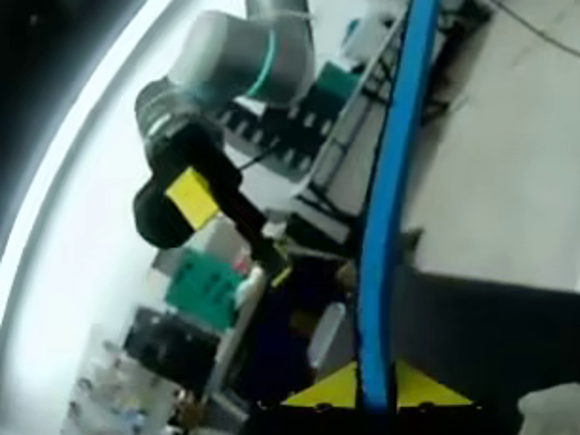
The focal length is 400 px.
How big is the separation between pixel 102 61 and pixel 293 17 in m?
2.667

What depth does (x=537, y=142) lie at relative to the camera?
1.662 m

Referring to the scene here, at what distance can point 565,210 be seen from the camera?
1.305 metres

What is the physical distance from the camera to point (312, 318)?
106.20 inches

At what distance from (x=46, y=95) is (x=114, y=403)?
2.530 m

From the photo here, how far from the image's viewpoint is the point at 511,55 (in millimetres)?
2309

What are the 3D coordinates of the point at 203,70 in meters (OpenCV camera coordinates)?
(-0.113, -0.176, 0.461)

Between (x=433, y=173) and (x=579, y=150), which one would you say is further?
(x=433, y=173)

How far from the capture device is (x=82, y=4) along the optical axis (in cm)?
256.8

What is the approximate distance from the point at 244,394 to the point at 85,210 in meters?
1.853

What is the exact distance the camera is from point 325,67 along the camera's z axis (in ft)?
9.188

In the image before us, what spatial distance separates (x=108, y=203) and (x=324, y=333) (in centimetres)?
192.6

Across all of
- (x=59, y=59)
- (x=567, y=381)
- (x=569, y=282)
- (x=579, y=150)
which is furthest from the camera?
(x=59, y=59)

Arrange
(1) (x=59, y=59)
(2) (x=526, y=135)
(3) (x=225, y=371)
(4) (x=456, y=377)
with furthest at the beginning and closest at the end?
(1) (x=59, y=59), (3) (x=225, y=371), (2) (x=526, y=135), (4) (x=456, y=377)

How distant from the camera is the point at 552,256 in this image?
4.188 feet

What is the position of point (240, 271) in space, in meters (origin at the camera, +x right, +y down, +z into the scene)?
(-0.361, 0.383, 2.856)

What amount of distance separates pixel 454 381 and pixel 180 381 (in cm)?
244.2

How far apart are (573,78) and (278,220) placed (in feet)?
6.968

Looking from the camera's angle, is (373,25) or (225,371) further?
(373,25)

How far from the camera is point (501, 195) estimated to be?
5.879 ft

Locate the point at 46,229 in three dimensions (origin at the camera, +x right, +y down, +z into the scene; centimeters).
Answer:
(-207.1, 10.4, 290.1)

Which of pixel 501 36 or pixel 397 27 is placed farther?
pixel 397 27

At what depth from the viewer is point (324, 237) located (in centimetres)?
253.3
